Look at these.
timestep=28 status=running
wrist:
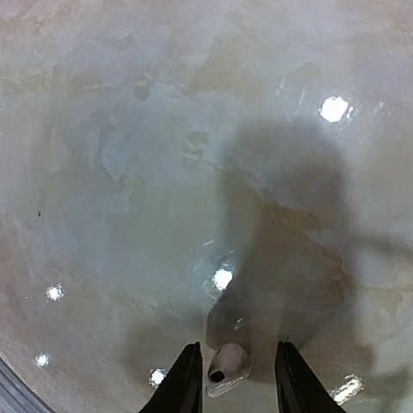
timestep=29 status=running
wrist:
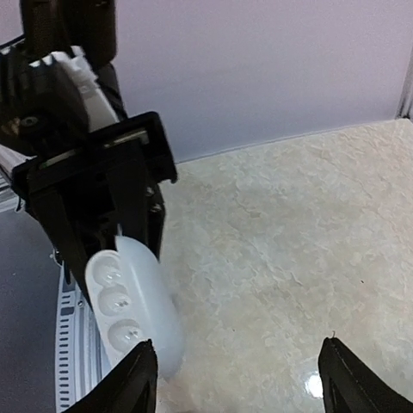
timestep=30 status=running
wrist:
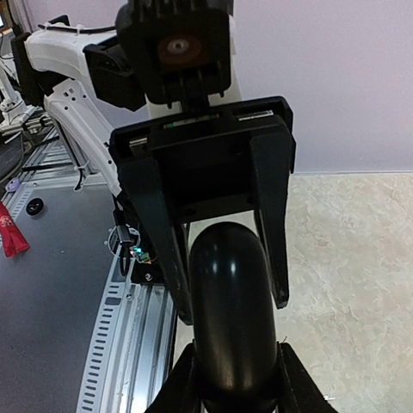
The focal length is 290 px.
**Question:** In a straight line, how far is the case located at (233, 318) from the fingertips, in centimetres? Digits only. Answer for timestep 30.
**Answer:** 2.6

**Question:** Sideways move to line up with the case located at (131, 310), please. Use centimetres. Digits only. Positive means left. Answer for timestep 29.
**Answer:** 4.5

